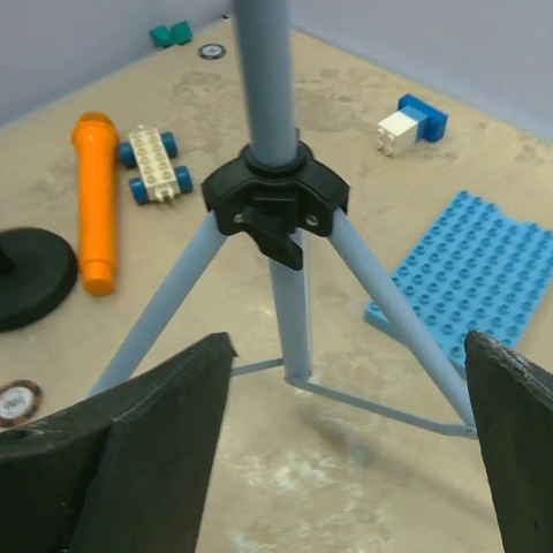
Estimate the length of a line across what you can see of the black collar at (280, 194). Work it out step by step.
Real size ≈ 4.3 cm
Endpoints: (245, 231), (314, 159)
Size in the image = √((314 − 245)² + (231 − 159)²) = 100 px
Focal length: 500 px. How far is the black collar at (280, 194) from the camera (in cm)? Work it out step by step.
Depth = focal length × real size ÷ size in the image = 500 × 4.3 ÷ 100 = 21.5 cm
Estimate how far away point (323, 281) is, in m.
0.48
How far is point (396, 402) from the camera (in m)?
0.41
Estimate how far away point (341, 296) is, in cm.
47.3
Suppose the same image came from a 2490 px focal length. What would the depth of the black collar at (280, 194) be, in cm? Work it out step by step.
Depth = focal length × real size ÷ size in the image = 2490 × 4.3 ÷ 100 = 107.1 cm
